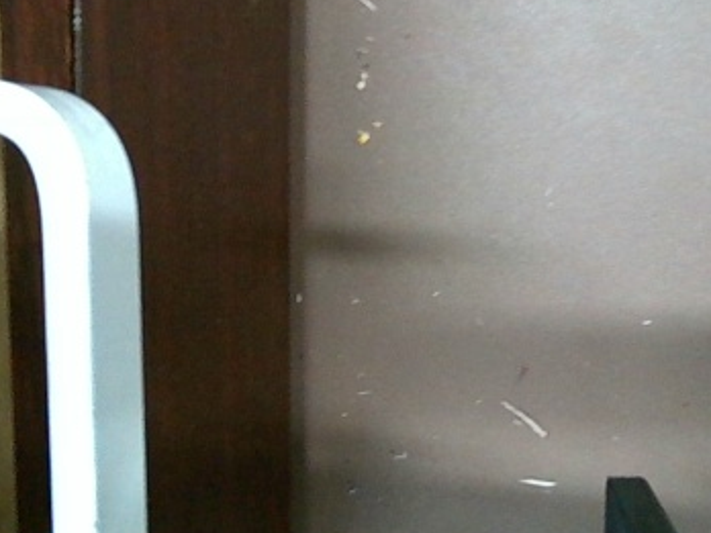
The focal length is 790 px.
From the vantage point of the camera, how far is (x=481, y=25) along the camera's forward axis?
0.241 metres

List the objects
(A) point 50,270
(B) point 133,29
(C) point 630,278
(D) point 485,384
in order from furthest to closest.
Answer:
1. (D) point 485,384
2. (C) point 630,278
3. (B) point 133,29
4. (A) point 50,270

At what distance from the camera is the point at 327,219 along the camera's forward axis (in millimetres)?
268

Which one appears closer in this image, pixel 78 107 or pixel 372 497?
pixel 78 107

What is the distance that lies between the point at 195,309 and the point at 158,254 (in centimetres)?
2.3

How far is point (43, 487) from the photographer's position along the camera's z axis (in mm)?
160

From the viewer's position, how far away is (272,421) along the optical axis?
10.14 inches

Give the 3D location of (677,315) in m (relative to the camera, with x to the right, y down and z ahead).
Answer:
(0.097, 0.015, 0.232)

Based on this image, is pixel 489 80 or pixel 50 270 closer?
pixel 50 270

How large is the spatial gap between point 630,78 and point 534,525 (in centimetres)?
14.5

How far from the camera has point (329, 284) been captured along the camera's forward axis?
27.1cm

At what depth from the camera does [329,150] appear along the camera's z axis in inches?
10.41

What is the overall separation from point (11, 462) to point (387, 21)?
16.8cm

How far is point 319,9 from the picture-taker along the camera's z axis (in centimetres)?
25.9

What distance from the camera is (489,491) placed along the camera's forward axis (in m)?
0.261

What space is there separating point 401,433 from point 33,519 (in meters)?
0.134

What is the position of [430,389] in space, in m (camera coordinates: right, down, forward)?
(0.025, 0.040, 0.263)
